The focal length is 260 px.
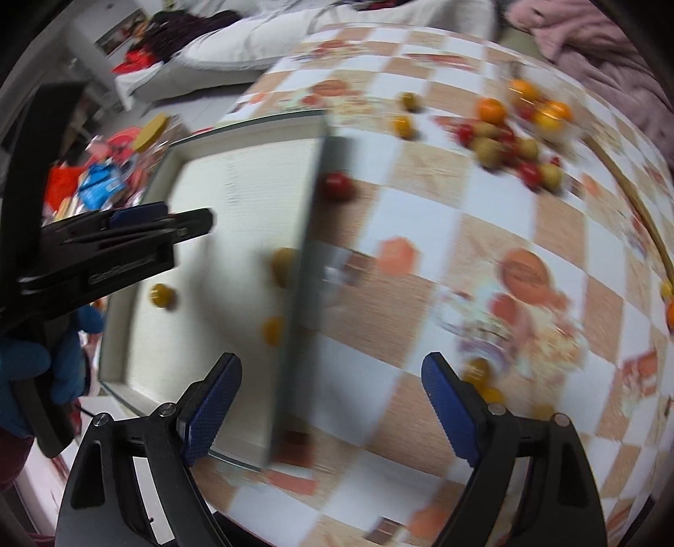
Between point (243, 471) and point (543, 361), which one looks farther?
point (243, 471)

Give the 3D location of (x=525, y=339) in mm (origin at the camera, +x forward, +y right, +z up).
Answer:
(144, 140, -37)

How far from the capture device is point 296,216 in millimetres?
206

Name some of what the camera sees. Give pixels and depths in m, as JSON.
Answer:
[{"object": "tan fruit", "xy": [282, 263], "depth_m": 0.175}, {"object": "red tomato", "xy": [337, 185], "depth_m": 0.193}]

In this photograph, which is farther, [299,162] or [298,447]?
[299,162]

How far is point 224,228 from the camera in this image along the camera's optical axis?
21.9cm

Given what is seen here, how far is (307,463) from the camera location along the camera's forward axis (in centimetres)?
15.7

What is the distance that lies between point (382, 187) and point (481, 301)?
0.119 meters

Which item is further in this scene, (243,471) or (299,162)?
(299,162)

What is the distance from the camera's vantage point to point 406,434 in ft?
0.488

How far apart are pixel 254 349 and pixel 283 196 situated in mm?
131

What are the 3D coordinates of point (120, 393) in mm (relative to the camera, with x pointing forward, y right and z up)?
(168, -199, -100)

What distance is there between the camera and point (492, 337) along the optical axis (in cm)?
15.2

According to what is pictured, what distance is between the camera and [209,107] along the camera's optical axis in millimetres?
1262

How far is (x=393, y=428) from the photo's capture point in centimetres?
15.2

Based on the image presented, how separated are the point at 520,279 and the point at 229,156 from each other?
12.11 inches

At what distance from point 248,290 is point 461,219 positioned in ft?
0.577

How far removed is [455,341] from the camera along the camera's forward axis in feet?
0.518
